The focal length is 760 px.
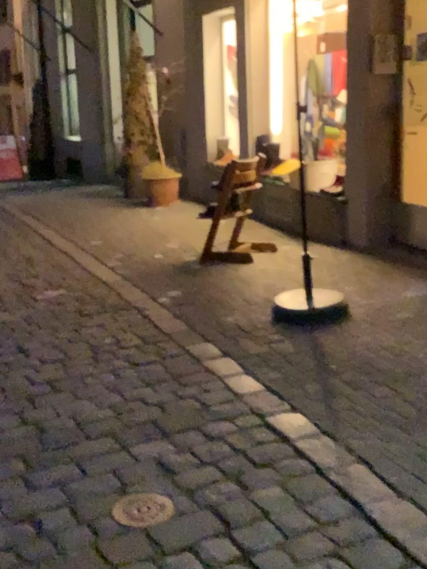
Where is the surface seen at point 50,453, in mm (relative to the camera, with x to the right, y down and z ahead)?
(-582, 602, 2808)

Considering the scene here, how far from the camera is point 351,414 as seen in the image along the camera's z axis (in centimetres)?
299

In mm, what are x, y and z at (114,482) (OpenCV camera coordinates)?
(-327, 655, 2602)

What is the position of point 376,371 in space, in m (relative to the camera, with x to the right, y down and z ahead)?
(0.72, 0.38, 3.37)

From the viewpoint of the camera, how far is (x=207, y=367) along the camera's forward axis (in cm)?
360

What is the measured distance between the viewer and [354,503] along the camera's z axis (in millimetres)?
2396

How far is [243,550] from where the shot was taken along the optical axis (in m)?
2.20

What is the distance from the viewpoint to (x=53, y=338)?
4108 millimetres

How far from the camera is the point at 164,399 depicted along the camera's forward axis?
3267 millimetres

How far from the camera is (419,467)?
2.56 meters

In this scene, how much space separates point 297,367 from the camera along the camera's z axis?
11.5 feet

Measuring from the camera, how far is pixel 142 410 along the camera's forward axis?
3.17 metres
